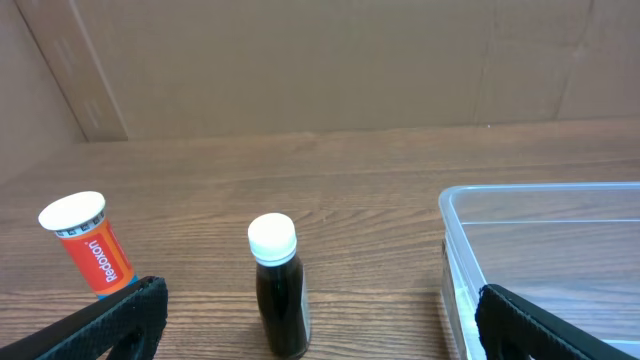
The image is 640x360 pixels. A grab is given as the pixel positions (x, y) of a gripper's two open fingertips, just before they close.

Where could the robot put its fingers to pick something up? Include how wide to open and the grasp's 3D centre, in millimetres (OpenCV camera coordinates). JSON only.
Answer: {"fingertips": [[43, 267], [137, 223]], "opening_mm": 57, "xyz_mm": [-152, 42, 215]}

